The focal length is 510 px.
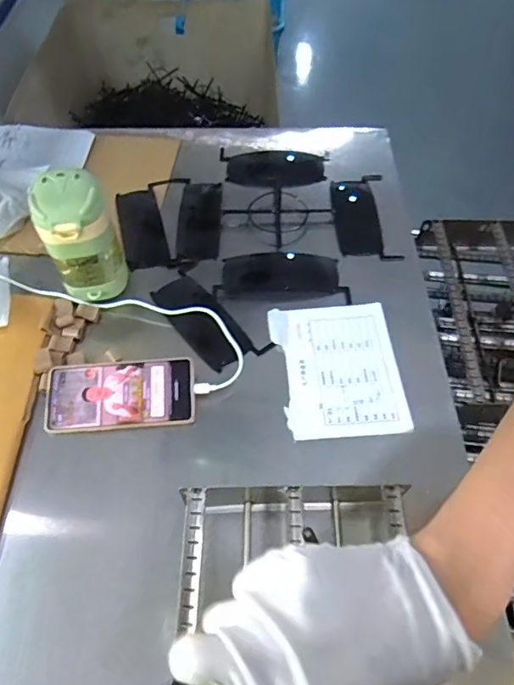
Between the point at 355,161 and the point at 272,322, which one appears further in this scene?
the point at 355,161

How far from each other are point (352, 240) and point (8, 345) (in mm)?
465

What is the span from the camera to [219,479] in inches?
40.74

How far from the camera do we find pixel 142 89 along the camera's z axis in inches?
71.41

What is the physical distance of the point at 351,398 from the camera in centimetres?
56.4

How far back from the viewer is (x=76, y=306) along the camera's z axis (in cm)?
64.5

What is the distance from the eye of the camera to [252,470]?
1.04 meters

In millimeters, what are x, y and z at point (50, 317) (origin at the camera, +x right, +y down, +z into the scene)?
(-254, -31, 623)

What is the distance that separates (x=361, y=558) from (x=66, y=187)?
0.48 meters

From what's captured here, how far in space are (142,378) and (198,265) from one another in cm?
18.9

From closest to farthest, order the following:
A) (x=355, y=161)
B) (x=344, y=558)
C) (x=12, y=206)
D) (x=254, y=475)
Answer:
(x=344, y=558)
(x=12, y=206)
(x=355, y=161)
(x=254, y=475)

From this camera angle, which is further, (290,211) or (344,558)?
(290,211)

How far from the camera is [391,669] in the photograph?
22.5 cm

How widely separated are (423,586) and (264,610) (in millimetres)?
77

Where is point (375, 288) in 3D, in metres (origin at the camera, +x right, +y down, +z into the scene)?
(0.154, -0.070, 0.661)

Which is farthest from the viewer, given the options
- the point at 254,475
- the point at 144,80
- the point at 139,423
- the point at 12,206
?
the point at 144,80

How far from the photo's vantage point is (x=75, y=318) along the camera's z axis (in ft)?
2.04

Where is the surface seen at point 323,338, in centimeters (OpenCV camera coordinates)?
(8.0, -0.5, 61.0)

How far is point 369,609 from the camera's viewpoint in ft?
0.77

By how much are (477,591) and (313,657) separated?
0.282 ft

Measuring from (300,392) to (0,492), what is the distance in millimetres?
329

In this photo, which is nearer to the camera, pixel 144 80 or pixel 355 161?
pixel 355 161

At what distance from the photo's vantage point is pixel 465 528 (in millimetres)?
261
